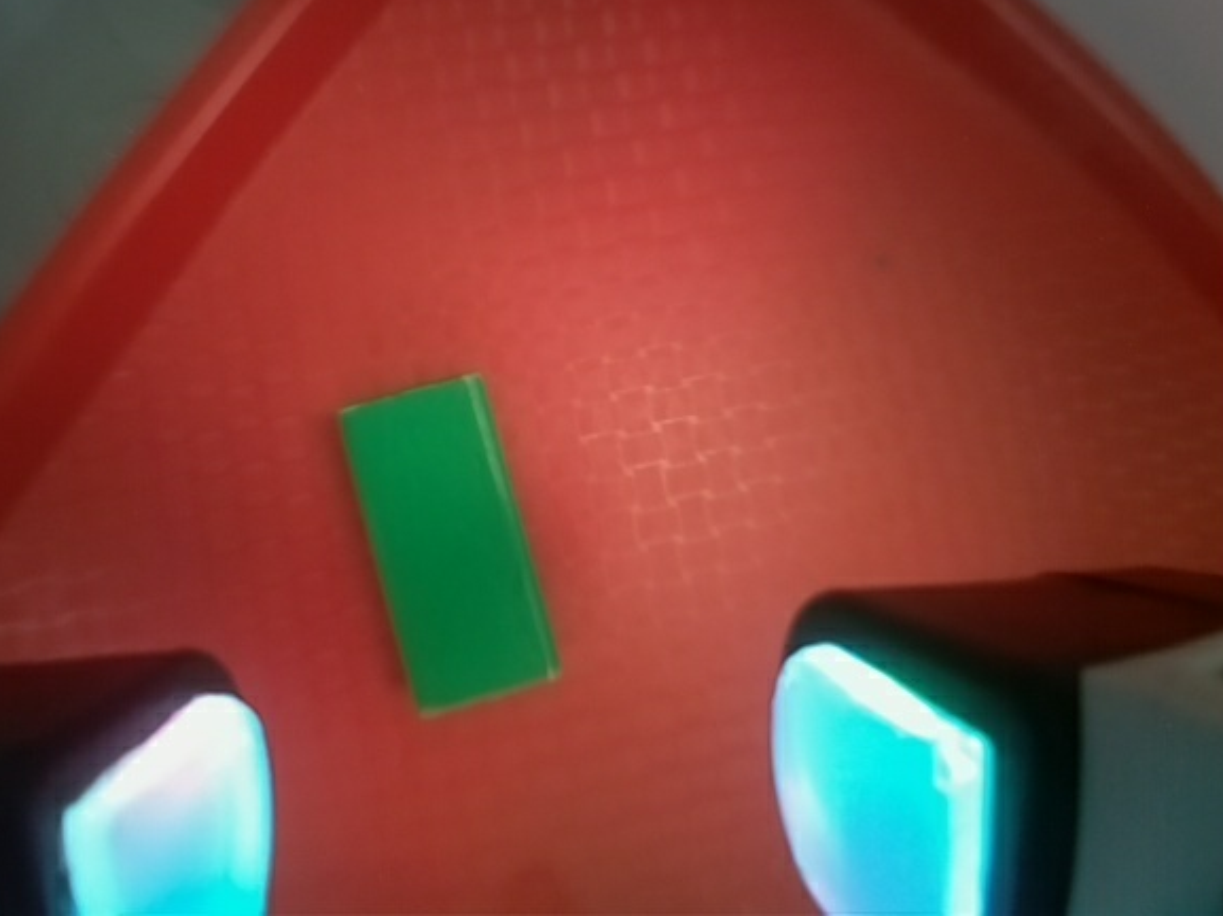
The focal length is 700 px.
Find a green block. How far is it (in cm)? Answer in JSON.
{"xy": [424, 450], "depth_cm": 13.9}
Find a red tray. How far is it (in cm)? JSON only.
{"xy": [834, 289], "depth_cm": 16.0}
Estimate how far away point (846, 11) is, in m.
0.16
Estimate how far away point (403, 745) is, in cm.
14.7
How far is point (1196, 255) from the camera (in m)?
0.17
